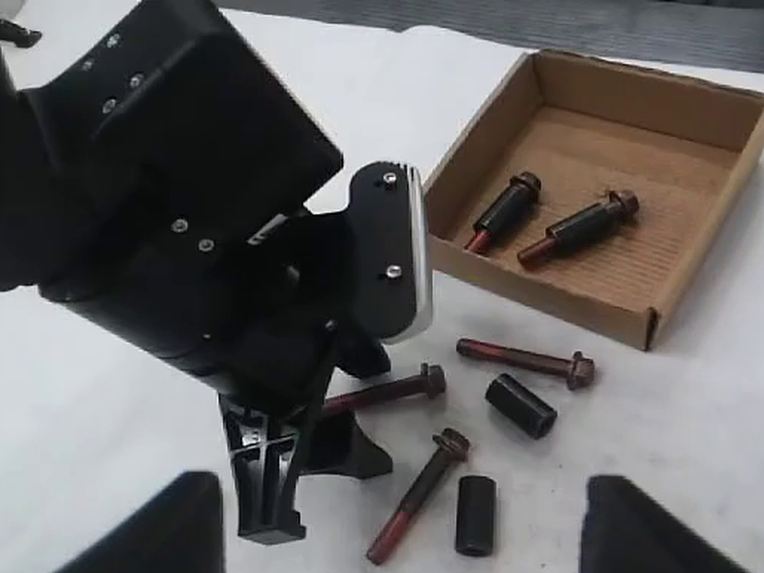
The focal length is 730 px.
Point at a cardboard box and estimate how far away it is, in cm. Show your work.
Position in the image: (632, 165)
Edges: (466, 131), (719, 229)
Size in the image = sqrt((719 - 466)^2 + (229 - 131)^2) = 271 px
True size ≈ 15.6 cm
Depth = focal length * true size / size in the image = 730 * 15.6 / 271 = 42.0 cm
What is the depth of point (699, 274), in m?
0.40
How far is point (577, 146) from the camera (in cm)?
46.2
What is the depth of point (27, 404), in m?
0.45
